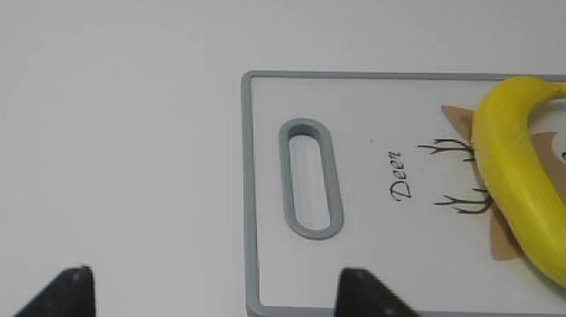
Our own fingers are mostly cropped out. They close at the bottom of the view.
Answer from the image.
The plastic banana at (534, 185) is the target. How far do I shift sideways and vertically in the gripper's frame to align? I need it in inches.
right 8.2 in, down 3.4 in
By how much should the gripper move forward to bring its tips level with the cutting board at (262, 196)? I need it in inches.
11.6 in
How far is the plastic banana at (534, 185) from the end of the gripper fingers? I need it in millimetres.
346 mm
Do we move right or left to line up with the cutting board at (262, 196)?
right
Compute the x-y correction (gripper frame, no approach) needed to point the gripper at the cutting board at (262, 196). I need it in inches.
right 1.5 in, down 4.3 in
